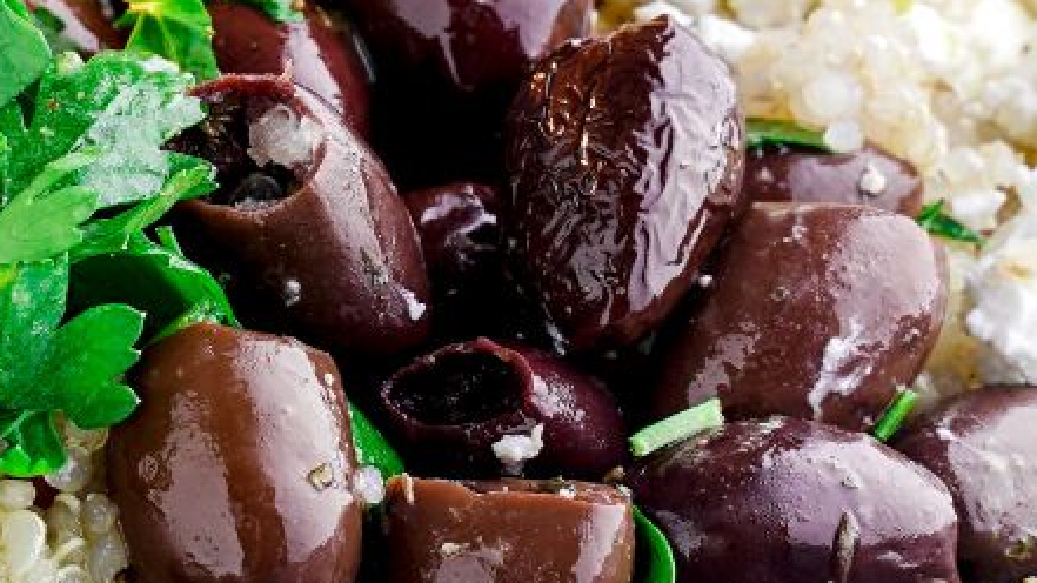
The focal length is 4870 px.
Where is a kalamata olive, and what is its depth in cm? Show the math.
Position in the image: (800, 532)
Edges: (633, 492), (955, 565)
Apparent span = √((955 − 633)² + (565 − 492)²) = 330 px
Real span ≈ 2.3 cm
Depth = focal length × real span / apparent span = 4870 × 2.3 / 330 = 33.9 cm
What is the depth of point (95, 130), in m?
0.336
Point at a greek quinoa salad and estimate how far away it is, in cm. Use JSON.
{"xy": [154, 222], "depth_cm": 33.9}
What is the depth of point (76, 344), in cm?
32.9
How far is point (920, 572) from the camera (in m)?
0.336
